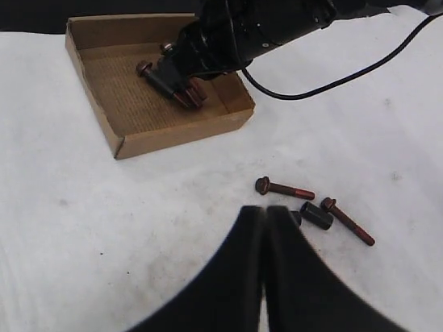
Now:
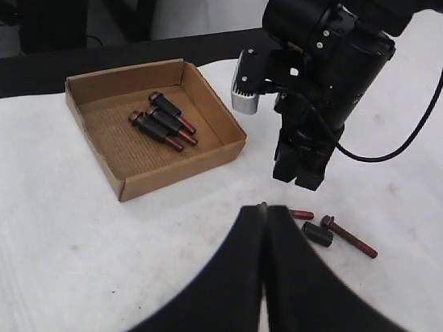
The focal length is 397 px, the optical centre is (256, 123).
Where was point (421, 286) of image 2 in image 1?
[414, 279]
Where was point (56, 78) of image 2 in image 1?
[54, 19]
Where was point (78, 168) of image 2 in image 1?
[73, 117]
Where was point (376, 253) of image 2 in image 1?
[373, 241]
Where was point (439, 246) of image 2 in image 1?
[435, 241]
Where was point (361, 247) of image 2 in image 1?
[358, 233]
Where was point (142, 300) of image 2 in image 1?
[131, 265]
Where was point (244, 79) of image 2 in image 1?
moved
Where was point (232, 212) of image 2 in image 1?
[232, 183]
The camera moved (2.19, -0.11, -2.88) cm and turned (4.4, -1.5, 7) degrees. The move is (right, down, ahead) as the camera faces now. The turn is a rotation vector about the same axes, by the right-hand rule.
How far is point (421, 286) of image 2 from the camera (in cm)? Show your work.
In image 1: (414, 279)
Lens distortion: small
Corrected for the turn = (414, 279) rotated by (-4.4, 1.5, -7) degrees = (452, 295)
Disparity in x = 452 - 421 = 31 px
Pixels from centre = 452 - 256 = 196 px
Depth = (focal length * move right - pixels from centre * move ahead) / disparity = (397 * 2.19 - 196 * (-2.88)) / 31 = (869.43 - (-564.48)) / 31 = 1433.91 / 31 = 46.3 cm
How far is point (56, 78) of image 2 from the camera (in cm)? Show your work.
In image 1: (54, 19)
Lens distortion: small
Corrected for the turn = (54, 19) rotated by (-4.4, 1.5, -7) degrees = (61, 76)
Disparity in x = 61 - 56 = 5 px, too small to triangulate
Depth ≈ 49.5 cm
